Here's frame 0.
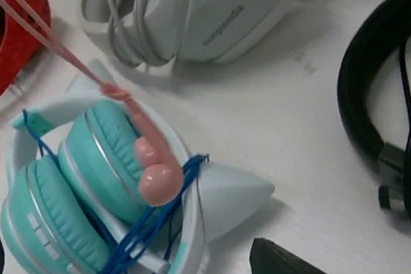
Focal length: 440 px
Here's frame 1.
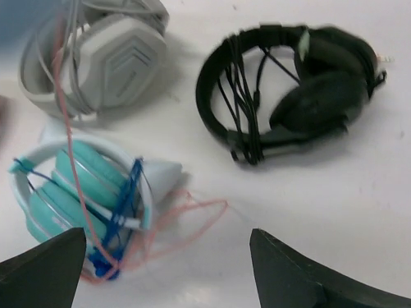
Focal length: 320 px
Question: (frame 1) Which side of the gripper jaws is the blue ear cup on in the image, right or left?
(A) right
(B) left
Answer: B

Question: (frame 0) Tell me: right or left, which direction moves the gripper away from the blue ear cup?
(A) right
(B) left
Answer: A

